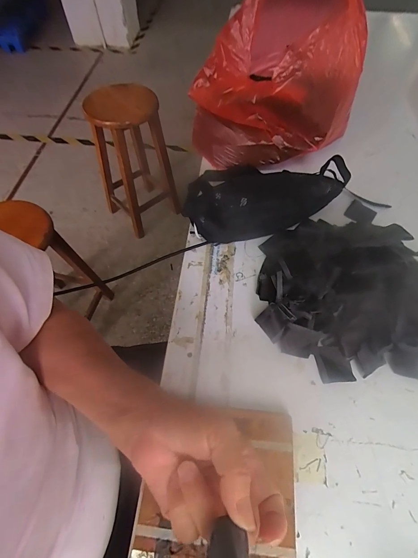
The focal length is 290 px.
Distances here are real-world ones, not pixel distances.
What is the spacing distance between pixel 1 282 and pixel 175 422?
18.5 centimetres

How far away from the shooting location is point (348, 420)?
401mm

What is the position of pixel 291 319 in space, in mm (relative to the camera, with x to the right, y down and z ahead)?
(128, 62, 456)

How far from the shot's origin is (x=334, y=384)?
42.3 cm

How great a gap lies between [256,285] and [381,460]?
29.7cm

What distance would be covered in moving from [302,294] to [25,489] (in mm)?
393

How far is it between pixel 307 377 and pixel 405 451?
0.477 ft

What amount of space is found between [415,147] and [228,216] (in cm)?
56.5

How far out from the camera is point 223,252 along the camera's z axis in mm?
552

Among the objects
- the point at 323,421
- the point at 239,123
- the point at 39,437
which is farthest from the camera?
the point at 239,123

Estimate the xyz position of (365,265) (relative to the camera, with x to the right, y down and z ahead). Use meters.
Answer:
(0.220, -0.019, 0.411)

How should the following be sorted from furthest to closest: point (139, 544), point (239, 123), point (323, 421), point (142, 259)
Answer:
point (142, 259), point (239, 123), point (323, 421), point (139, 544)

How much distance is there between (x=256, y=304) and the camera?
0.496m

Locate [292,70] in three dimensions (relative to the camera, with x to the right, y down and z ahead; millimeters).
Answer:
(134, -336, 472)

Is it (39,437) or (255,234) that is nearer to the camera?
(39,437)

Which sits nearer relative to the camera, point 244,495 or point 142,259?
point 244,495

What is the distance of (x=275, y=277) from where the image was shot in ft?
1.551

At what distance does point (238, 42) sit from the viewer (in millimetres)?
633

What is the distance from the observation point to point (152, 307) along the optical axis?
136.0 cm

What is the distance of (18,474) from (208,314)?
0.306 metres

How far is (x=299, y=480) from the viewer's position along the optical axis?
36.3cm

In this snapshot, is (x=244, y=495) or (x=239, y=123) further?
(x=239, y=123)

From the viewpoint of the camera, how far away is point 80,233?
1.589 m
